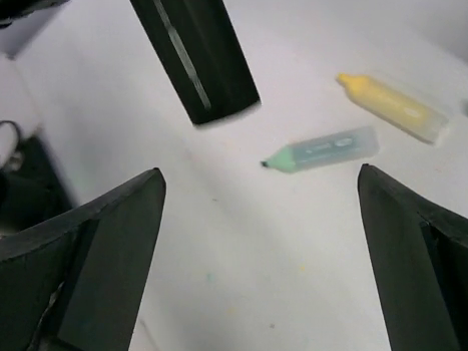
> Because of the green marker at (358, 142), which side of the frame is the safe lane, left or right?
left
> If this photo were placed immediately to the left of another photo, would the yellow marker at (396, 107) be closer to the join than to this photo's outer edge?
yes
